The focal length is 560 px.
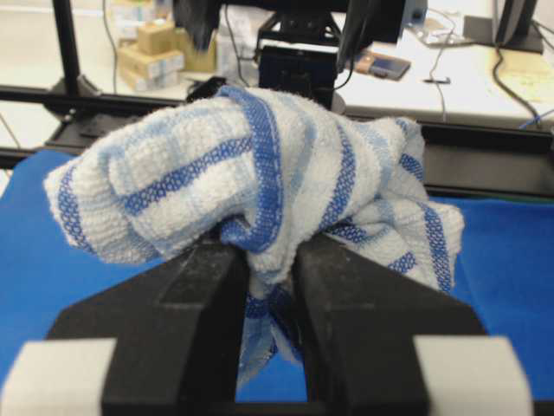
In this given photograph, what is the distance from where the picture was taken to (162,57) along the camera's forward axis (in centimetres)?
296.3

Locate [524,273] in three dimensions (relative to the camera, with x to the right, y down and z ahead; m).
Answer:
(0.256, 0.058, 0.575)

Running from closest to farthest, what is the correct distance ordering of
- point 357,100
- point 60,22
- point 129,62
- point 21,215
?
point 21,215 → point 60,22 → point 357,100 → point 129,62

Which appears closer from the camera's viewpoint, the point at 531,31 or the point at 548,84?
the point at 548,84

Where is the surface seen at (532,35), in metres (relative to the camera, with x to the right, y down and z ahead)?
(0.585, -0.408, 1.267)

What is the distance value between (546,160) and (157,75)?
253.5 centimetres

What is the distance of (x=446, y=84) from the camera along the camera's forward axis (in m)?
1.047

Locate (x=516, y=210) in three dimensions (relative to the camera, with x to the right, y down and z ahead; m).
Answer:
(0.282, -0.008, 0.652)

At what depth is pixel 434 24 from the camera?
1329 millimetres

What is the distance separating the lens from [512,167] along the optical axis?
758mm

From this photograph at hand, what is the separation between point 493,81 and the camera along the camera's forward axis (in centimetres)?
106.7

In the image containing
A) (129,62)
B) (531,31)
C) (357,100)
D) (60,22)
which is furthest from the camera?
(129,62)

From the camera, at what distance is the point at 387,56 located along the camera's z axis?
3.770 feet

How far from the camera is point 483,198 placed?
2.216ft

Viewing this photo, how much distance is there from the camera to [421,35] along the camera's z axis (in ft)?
4.118

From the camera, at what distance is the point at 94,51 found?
309.7 centimetres

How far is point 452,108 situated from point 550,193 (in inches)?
12.50

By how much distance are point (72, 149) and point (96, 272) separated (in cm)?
23.6

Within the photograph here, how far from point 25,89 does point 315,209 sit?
83.7 centimetres

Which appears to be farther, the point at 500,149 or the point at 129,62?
the point at 129,62

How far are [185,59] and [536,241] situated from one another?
2722 mm

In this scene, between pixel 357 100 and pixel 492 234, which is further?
pixel 357 100
